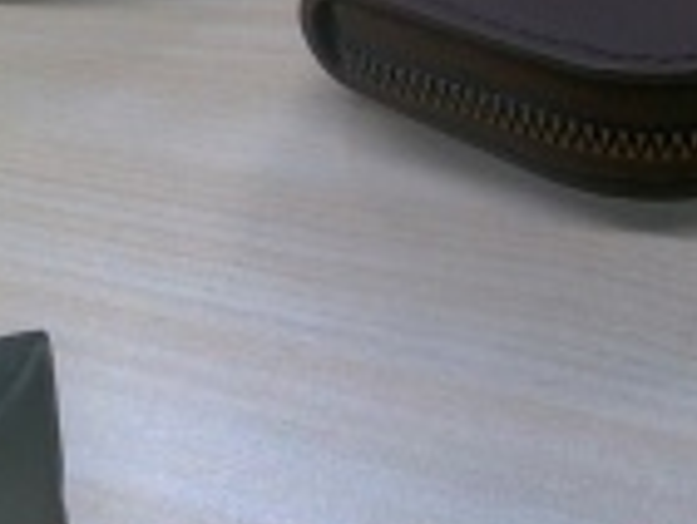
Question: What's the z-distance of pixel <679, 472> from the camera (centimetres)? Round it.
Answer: About 14 cm from the camera.

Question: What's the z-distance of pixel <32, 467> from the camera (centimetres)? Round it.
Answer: About 9 cm from the camera.

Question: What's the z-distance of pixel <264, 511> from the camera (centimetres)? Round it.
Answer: About 15 cm from the camera.

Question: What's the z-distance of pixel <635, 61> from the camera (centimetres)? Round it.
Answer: About 15 cm from the camera.

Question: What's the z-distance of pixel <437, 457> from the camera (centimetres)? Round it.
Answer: About 15 cm from the camera.

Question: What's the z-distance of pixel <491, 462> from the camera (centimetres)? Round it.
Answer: About 15 cm from the camera.

